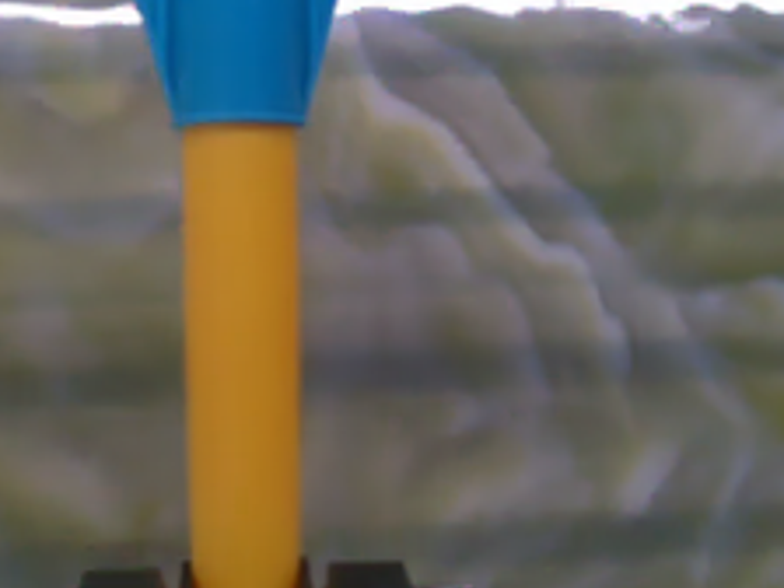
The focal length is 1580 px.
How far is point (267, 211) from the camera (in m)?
0.159
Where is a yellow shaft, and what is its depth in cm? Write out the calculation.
Location: (243, 211)
Endpoints: (186, 385), (298, 384)
Span in the image = sqrt((298 - 186)^2 + (385 - 384)^2) = 112 px
Real span: about 1.1 cm
Distance = focal length * real span / span in the image = 1580 * 1.1 / 112 = 15.5 cm
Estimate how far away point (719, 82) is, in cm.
40.2
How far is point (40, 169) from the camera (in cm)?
36.4
